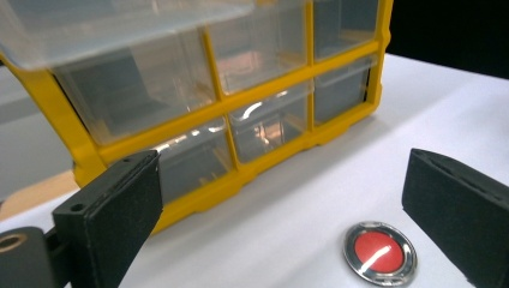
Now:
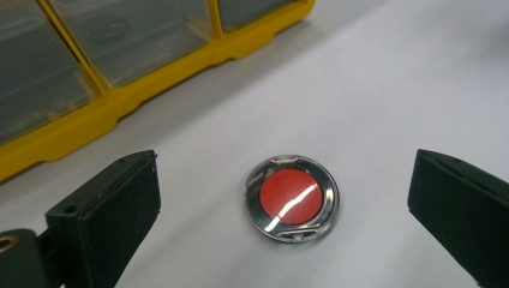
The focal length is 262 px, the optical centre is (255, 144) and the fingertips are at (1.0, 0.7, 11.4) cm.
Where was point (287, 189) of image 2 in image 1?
[375, 246]
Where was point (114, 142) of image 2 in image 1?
[239, 202]
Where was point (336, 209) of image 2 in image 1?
[415, 265]
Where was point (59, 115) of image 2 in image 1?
[207, 182]
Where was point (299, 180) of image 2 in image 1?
[384, 241]
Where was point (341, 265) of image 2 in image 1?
out of view
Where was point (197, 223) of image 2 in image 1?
[309, 264]
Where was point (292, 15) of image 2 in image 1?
[362, 112]
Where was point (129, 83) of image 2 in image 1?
[251, 161]
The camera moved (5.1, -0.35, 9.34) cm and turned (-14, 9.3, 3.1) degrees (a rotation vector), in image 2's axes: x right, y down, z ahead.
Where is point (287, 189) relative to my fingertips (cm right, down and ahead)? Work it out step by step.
In image 1: (375, 246)
Lens distortion: small
Corrected for the turn = (375, 246) rotated by (14, -9.3, -3.1) degrees = (325, 169)
Shift in x = 325 - 287 = 38 px
Pixels from centre = 325 - 255 = 70 px
Depth = (focal length × move right - pixels from centre × move ahead) / shift = (262 × 5.1 - 70 × 9.34) / 38 = (1336.2 - 653.8) / 38 = 682.4 / 38 = 18.0 cm
Right of the camera = (x - centre x) × depth / focal length = (287 - 255) × 18.0 / 262 = 2.2 cm
Down from the camera = (y - centre y) × depth / focal length = (189 - 144) × 18.0 / 262 = 3.1 cm
Offset = (right, down, depth) - fingertips = (2.2, 3.1, 18.0) - (1.0, 0.7, 11.4) = (1.2, 2.4, 6.6) cm
Between the fingers? no
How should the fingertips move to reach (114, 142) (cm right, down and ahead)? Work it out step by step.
In image 1: (239, 202)
Lens distortion: small
Corrected for the turn = (239, 202) rotated by (14, -9.3, -3.1) degrees = (198, 139)
Shift in x = 198 - 114 = 84 px
Pixels from centre = 198 - 255 = -57 px
Depth = (focal length × move right - pixels from centre × move ahead) / shift = (262 × 5.1 - (-57) × 9.34) / 84 = (1336.2 - (-532.38)) / 84 = 1868.58 / 84 = 22.2 cm
Right of the camera = (x - centre x) × depth / focal length = (114 - 255) × 22.2 / 262 = -11.9 cm
Down from the camera = (y - centre y) × depth / focal length = (142 - 144) × 22.2 / 262 = -0.2 cm
Offset = (right, down, depth) - fingertips = (-11.9, -0.2, 22.2) - (1.0, 0.7, 11.4) = (-12.9, -0.9, 10.8) cm
Between the fingers? no
